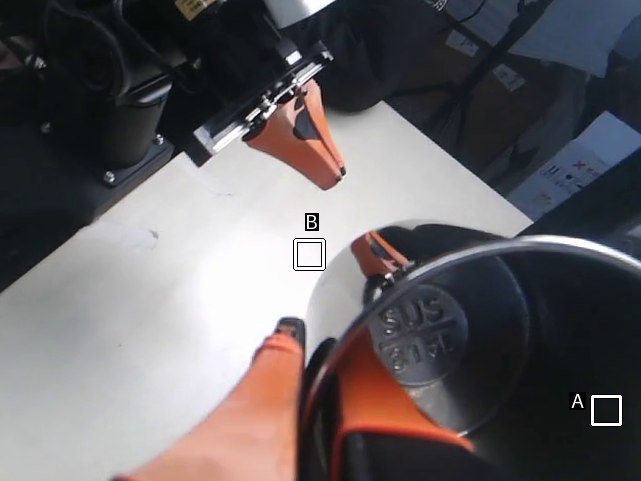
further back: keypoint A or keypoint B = keypoint B
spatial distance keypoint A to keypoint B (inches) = 18
